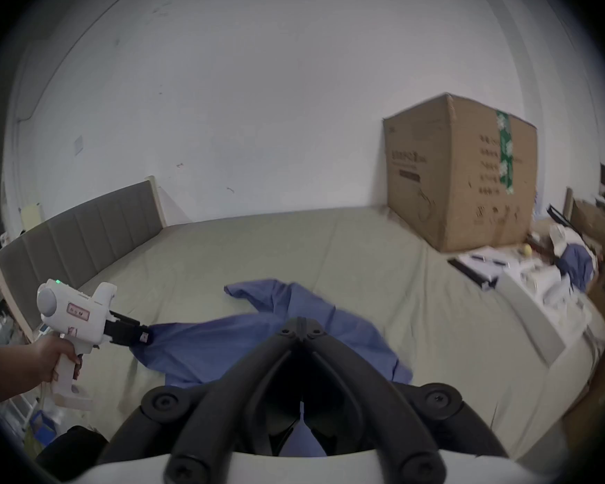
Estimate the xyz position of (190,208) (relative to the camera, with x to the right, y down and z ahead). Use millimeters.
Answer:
(-750, -223, 1173)

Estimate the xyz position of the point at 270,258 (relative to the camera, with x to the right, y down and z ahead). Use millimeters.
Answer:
(-104, 53, 635)

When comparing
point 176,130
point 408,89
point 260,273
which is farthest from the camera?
point 176,130

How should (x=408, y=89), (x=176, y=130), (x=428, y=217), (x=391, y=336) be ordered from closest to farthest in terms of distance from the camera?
(x=391, y=336) → (x=428, y=217) → (x=408, y=89) → (x=176, y=130)

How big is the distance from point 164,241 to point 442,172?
4.218 ft

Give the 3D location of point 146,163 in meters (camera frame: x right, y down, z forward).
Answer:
(-1.103, -0.545, 1.039)

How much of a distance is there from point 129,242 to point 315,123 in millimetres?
1260

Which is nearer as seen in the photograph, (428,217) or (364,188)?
(428,217)

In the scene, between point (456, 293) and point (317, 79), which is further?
point (317, 79)

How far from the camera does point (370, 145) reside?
976 millimetres

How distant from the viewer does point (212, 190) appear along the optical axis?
1119 mm

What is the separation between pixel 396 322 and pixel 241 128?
1140 millimetres

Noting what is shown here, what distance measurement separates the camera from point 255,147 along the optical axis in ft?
3.310

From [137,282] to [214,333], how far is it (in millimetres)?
481

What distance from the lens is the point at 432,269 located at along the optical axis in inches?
18.80

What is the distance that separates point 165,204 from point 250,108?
868 millimetres

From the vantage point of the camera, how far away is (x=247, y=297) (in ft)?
1.475

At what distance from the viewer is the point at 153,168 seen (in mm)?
1053

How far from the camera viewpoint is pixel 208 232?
94.7cm

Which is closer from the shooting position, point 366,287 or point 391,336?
point 391,336

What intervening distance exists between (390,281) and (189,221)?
4.162 feet

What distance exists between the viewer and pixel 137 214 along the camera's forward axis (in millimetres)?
937

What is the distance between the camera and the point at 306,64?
79.2 cm
